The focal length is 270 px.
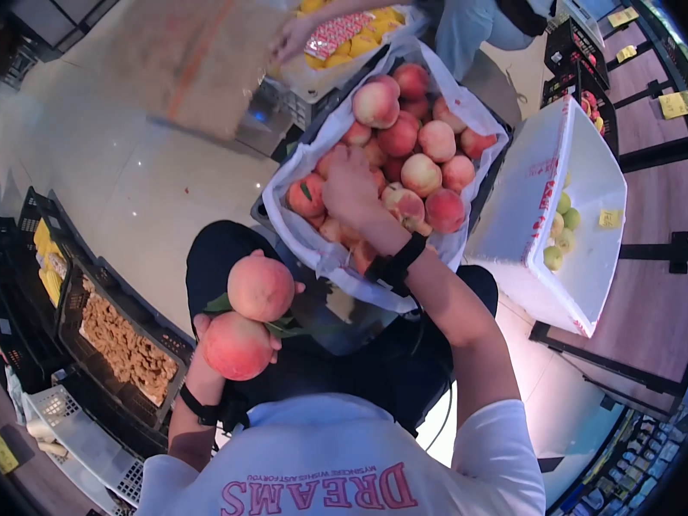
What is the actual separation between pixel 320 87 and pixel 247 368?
530 mm

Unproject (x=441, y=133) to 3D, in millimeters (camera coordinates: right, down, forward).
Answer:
(181, -227, 426)

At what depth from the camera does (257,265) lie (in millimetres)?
268

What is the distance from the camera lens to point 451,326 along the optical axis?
303 millimetres

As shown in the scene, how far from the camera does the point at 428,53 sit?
1.212ft

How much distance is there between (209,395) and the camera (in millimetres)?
300

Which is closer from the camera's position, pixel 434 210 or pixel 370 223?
pixel 370 223

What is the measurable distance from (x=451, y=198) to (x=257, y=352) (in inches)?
15.14

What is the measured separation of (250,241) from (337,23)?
2.048 ft

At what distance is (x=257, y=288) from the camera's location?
25.6 centimetres

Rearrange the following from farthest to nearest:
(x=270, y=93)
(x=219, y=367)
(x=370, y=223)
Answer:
(x=270, y=93) → (x=370, y=223) → (x=219, y=367)

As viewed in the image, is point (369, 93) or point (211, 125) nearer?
point (369, 93)

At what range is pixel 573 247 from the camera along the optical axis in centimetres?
69.3

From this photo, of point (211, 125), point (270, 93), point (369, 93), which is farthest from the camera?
point (270, 93)

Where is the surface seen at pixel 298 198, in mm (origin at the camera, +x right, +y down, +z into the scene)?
(-75, -99, 427)

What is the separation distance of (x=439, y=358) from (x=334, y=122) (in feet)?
1.482

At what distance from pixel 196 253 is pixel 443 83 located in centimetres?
57.7

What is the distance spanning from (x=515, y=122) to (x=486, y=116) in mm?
542

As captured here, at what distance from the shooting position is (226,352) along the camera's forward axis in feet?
0.766

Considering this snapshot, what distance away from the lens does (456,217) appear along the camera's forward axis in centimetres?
43.1

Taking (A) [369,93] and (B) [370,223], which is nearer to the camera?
(B) [370,223]

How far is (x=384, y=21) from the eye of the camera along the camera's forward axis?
52.3 centimetres

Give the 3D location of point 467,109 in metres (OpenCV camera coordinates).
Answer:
(0.241, -0.282, 0.412)
